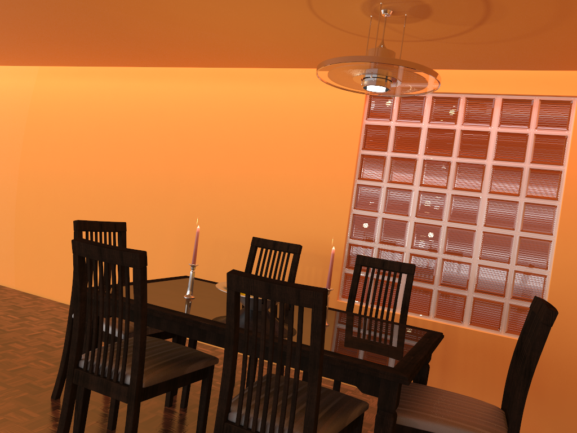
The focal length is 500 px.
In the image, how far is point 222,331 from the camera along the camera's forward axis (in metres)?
1.59

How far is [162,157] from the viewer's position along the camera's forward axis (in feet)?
11.6

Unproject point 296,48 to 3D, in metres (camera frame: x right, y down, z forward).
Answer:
(0.04, -0.78, 2.31)

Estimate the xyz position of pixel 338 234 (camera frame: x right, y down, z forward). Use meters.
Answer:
(0.30, 0.11, 2.96)

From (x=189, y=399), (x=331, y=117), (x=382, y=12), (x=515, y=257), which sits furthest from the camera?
(x=331, y=117)

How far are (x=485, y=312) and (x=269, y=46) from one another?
1.74 meters

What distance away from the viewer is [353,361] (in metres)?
1.42

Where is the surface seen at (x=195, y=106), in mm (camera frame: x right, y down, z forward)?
(-639, -754, 3422)

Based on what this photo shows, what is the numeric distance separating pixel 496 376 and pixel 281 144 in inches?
70.3

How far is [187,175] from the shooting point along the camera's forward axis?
11.2 ft

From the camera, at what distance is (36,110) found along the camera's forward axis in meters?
4.08

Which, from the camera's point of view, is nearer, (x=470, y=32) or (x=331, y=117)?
(x=470, y=32)

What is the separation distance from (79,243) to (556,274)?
2.20 m

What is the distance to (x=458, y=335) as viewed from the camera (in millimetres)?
2659

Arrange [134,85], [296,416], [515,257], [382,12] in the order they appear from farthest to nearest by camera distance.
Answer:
[134,85] > [515,257] > [382,12] > [296,416]

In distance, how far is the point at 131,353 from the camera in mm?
1710

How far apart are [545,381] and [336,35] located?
1948 millimetres

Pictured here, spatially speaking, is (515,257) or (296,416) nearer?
(296,416)

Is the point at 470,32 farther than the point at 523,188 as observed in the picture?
No

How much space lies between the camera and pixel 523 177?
8.41 ft

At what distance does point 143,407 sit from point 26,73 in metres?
3.17

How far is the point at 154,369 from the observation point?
1.61m

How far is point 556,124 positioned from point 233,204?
191cm
